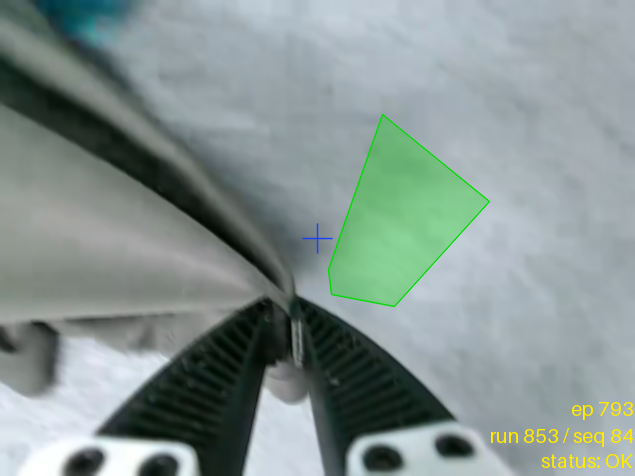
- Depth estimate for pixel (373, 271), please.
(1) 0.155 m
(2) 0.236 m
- 2
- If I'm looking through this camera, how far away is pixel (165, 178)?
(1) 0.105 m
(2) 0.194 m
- 2
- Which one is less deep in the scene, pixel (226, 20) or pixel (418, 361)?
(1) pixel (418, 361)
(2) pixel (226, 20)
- 2
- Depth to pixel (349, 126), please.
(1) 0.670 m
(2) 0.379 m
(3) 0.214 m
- 3
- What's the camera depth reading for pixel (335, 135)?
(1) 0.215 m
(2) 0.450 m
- 1
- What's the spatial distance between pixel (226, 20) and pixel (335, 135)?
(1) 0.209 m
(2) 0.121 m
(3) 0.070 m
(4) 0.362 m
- 3
